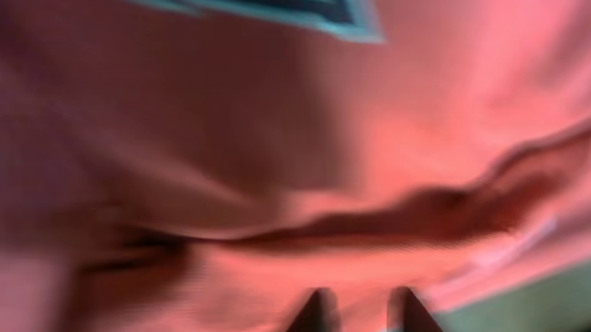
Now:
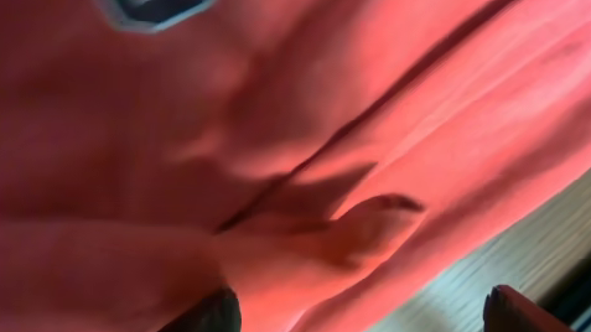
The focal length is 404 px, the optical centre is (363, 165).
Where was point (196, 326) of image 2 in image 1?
on the gripper
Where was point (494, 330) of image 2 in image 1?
on the gripper
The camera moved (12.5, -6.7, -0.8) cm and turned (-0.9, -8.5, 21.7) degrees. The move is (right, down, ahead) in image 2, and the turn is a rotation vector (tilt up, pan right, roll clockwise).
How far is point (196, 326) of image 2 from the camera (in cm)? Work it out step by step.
Same point in image 1: it moves with the camera, so can't triangulate
Depth ~ 7.2 cm
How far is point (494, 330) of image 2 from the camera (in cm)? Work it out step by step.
Same point in image 1: it moves with the camera, so can't triangulate
Depth ~ 9.0 cm
